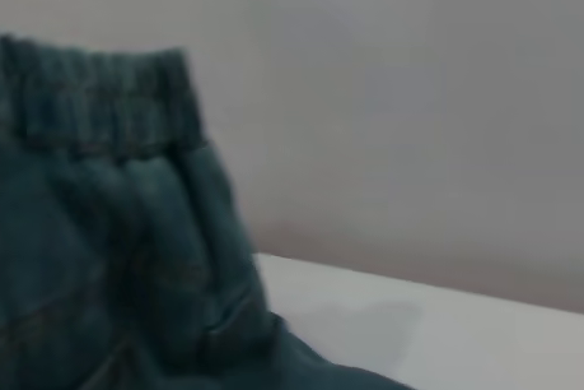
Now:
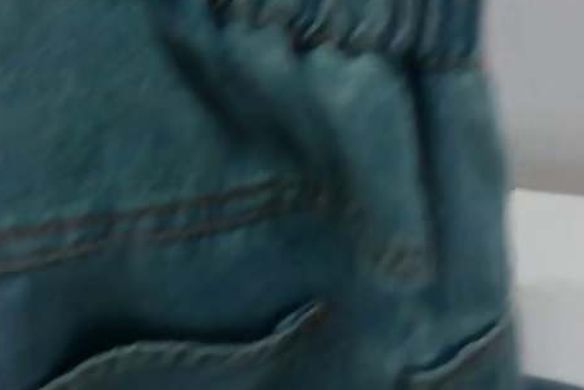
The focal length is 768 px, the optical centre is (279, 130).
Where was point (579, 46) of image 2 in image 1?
[461, 142]
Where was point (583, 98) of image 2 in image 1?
[464, 194]
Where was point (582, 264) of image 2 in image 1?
[456, 374]
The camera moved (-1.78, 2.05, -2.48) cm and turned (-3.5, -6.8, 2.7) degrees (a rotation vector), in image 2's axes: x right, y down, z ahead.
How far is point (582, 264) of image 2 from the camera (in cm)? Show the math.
In image 1: (456, 374)
Lens distortion: small
Corrected for the turn = (456, 374) rotated by (3.5, 6.8, -2.7) degrees = (562, 320)
Shift in y = 320 − 264 = 56 px
Pixels from centre = 320 − 130 = 190 px
Depth = (focal length × move down − pixels from centre × move ahead) / shift = (768 × 2.05 − 190 × (-2.48)) / 56 = (1574.4 − (-471.2)) / 56 = 2045.6 / 56 = 36.5 cm
